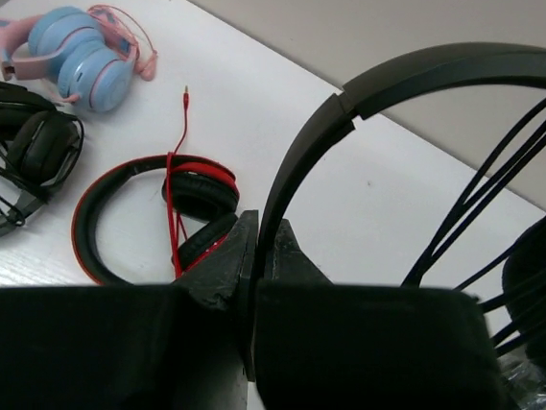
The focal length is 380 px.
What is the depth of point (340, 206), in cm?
55.5
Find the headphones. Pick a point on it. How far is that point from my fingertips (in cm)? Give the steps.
Where the fingertips would meet: pixel (266, 225), depth ≈ 14.9 cm
Headphones: pixel (84, 50), depth ≈ 43.0 cm
Ahead = object depth - fingertip depth = 43.0 - 14.9 = 28.1 cm
Right of the fingertips ≈ -22.1 cm
Down from the fingertips ≈ -16.9 cm
Total distance = √(ahead² + right² + down²) = √(28.1² + (-22.1)² + (-16.9)²) = 39.5 cm
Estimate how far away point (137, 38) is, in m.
0.55
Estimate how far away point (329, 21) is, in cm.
55.2
